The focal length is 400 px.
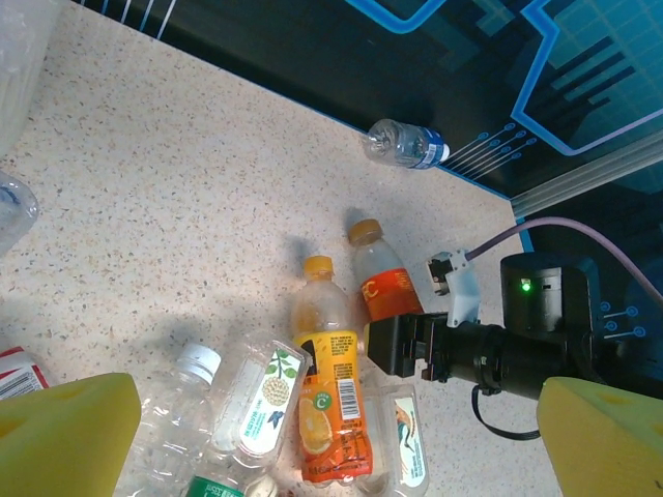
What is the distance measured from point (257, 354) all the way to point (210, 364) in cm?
4.0

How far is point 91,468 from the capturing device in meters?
0.078

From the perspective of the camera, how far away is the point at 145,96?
399 mm

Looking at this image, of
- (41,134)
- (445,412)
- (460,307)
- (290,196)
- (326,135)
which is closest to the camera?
(41,134)

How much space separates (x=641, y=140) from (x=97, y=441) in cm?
91.5

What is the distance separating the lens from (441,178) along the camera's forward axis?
0.715 m

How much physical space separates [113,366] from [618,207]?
0.861 meters

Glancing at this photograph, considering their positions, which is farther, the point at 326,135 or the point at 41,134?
the point at 326,135

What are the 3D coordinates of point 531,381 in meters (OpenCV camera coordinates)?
(0.163, 0.109, 0.325)

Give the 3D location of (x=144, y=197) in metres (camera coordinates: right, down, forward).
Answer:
(-0.169, -0.046, 0.362)

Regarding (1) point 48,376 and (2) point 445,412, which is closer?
(1) point 48,376

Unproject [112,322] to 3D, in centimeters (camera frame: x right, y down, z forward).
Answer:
(-17.0, 5.8, 31.2)

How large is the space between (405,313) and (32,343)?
1.071 feet

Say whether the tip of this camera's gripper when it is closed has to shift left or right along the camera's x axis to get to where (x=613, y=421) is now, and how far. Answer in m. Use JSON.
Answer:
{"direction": "right", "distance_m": 0.047}

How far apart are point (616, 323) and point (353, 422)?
63.7cm

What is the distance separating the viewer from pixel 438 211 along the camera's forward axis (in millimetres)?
669

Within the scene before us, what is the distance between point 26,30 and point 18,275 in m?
0.169

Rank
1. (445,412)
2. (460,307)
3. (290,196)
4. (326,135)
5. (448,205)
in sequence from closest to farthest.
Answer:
(460,307)
(290,196)
(445,412)
(326,135)
(448,205)

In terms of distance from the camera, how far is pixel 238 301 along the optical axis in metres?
0.385

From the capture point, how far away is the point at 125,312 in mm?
320

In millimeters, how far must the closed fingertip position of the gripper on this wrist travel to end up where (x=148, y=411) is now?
257

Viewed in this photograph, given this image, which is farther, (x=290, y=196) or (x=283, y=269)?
(x=290, y=196)

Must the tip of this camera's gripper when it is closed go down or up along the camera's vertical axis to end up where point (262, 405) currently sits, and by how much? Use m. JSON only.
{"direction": "down", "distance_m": 0.084}

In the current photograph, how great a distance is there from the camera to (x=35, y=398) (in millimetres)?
76

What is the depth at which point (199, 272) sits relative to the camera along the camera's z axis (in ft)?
1.217

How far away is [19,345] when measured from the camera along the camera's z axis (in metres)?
0.271

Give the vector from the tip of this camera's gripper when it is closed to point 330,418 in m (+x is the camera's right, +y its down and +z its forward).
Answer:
(-0.002, 0.110, 0.247)
